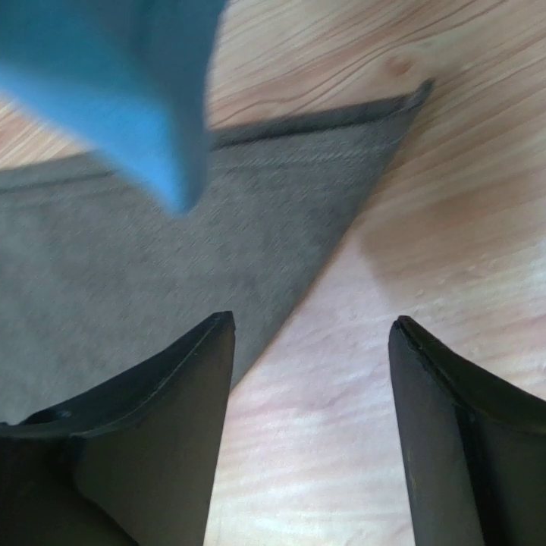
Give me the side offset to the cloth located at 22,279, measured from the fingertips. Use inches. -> For the cloth located at 22,279: 6.6 in to the left.
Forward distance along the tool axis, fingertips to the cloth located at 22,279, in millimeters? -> Roughly 94 mm.
